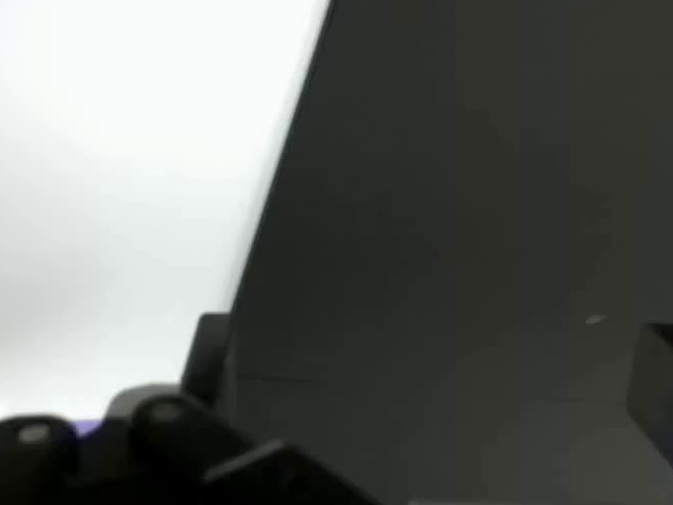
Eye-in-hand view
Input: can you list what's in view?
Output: dark flat surface, bright white area, black gripper parts
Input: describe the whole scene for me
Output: a large dark, nearly plain surface fills most of the right side, and a very bright white area takes up the upper left. black parts that look like the gripper show at the bottom left, with another dark piece at the right edge. the picture is a bit blurry.
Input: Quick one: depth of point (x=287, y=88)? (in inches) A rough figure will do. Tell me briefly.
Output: 19 inches or so.
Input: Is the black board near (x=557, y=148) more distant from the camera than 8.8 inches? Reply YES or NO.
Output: YES
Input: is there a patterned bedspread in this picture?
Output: no, there's no patterned bedspread here.
